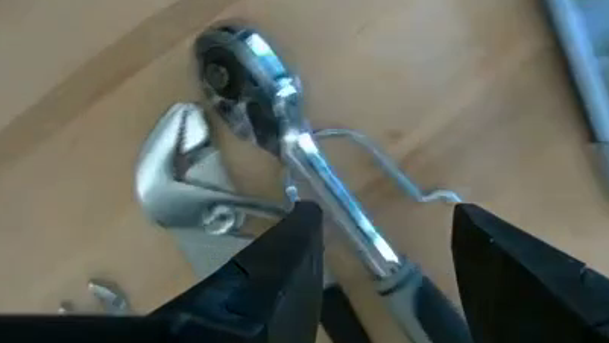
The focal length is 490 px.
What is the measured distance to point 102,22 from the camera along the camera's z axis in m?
0.201

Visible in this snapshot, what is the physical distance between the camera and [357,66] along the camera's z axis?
0.205 m

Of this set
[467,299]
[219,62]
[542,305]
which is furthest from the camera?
[219,62]

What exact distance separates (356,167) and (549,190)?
8.6 centimetres

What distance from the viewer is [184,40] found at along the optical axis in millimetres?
202

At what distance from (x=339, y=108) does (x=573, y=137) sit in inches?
4.10

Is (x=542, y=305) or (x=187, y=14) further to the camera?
(x=187, y=14)

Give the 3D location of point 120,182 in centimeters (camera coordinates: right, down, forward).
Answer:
(-7.5, 0.4, 20.4)

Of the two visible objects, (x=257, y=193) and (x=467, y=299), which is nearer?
(x=467, y=299)

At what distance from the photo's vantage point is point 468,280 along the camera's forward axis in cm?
9.2

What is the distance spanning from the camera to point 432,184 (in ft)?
0.684

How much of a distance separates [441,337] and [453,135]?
8.2 centimetres

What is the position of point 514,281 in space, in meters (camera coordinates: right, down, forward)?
(0.031, 0.016, 0.073)

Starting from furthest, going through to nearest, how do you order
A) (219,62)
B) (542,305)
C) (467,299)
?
(219,62)
(467,299)
(542,305)

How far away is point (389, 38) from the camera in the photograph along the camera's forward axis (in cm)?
20.5

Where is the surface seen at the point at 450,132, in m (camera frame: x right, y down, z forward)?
(0.063, -0.017, 0.208)

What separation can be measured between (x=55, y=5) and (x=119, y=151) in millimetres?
65

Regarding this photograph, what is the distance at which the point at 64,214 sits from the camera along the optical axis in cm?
20.4

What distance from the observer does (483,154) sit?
0.209 meters

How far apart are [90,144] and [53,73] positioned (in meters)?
0.032

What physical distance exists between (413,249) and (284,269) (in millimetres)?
145

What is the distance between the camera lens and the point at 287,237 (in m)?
0.087

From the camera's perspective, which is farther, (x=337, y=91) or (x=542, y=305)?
(x=337, y=91)
